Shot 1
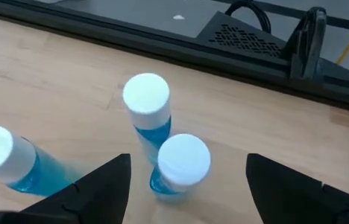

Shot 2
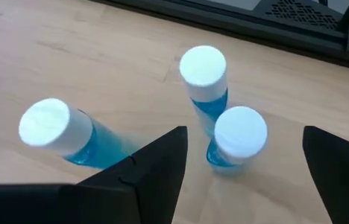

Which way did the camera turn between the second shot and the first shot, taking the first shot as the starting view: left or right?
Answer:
left
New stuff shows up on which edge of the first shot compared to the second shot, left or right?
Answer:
right
